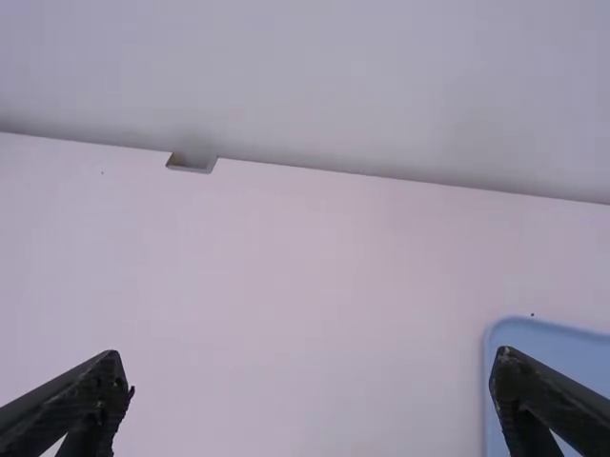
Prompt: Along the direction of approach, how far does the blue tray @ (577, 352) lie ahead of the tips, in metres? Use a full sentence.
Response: Along the tool axis, the blue tray @ (577, 352) sits beyond the tool tip by 0.187m.

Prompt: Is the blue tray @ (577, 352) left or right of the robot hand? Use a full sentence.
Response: Compared with the jaws, the blue tray @ (577, 352) is off to the right.

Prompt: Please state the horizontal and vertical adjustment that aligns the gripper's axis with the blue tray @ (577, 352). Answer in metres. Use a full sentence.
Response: The alignment correction needed for the blue tray @ (577, 352) in the end effector's frame is 0.246m to the right and 0.173m down.

